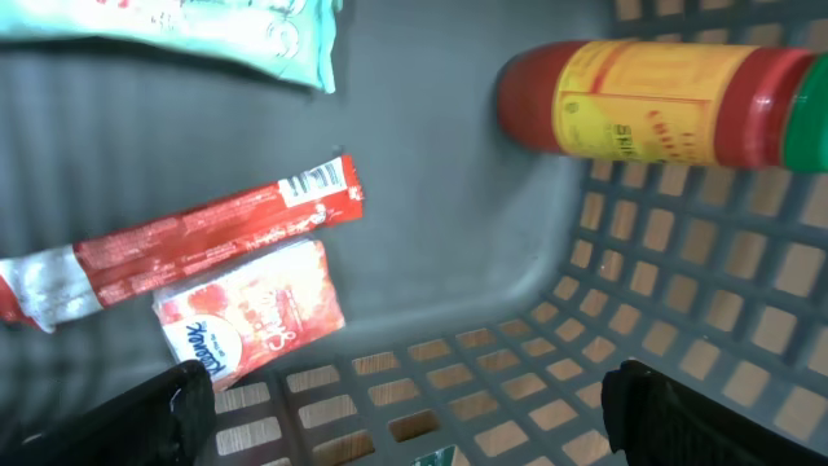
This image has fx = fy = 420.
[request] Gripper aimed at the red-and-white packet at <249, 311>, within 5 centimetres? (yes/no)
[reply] no
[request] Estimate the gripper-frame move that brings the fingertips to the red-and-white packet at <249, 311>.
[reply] left: 7.3 centimetres, down: 4.1 centimetres, forward: 8.1 centimetres
